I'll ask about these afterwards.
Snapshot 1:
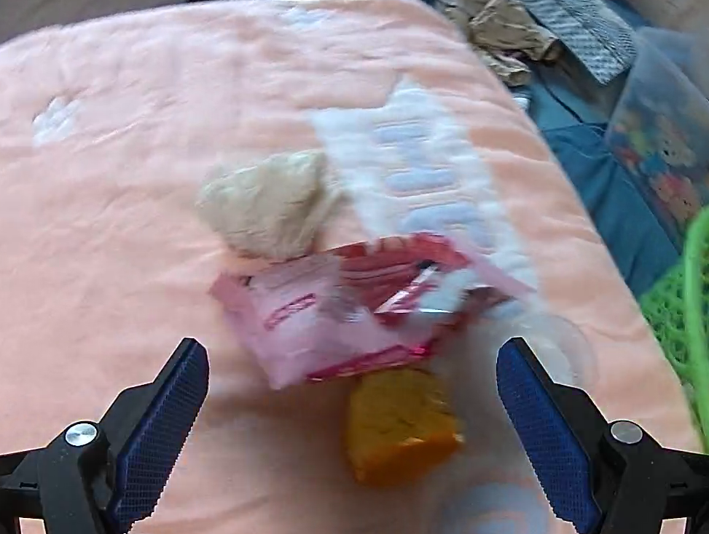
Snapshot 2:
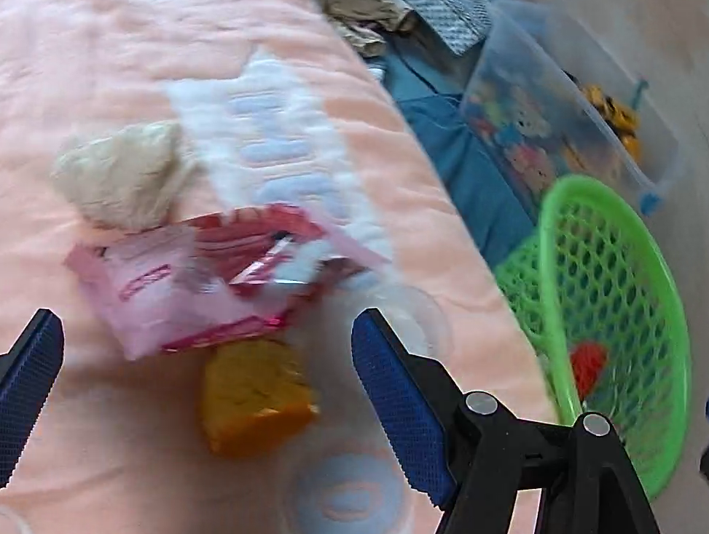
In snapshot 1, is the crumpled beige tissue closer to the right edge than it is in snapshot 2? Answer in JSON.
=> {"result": "yes"}
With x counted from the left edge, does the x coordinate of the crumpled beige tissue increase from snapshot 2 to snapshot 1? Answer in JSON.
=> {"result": "yes"}
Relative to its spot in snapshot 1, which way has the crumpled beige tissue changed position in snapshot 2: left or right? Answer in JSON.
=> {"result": "left"}
